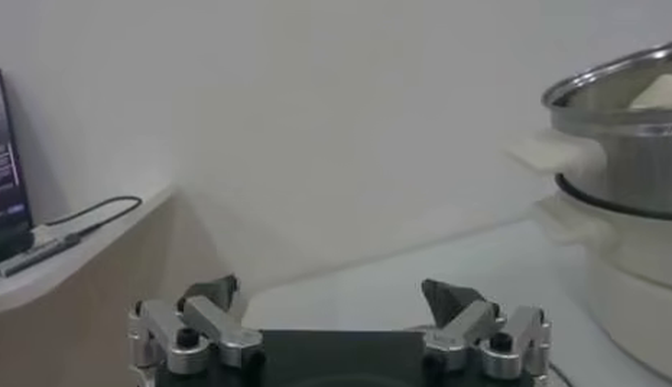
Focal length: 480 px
In this picture, how far from the camera is pixel 315,367? [mm] Leave out the unit. 148
From where this photo was taken, how far away is pixel 25,337? [mm] Leave out the unit. 806
Tell me if pixel 302,97 is beyond 900 millimetres from the camera. Yes or no? No
Compare the depth of pixel 127,381 and pixel 383,370; which is closer to the camera? pixel 383,370
From where this photo was taken, how far away is pixel 390,25? [mm] Leave out the unit. 646
How much distance separates the camera from pixel 414,16? [mm] Leave out the unit. 642
Estimate the real-world distance between pixel 302,97 and pixel 390,25. [mm] Leave out the unit. 158
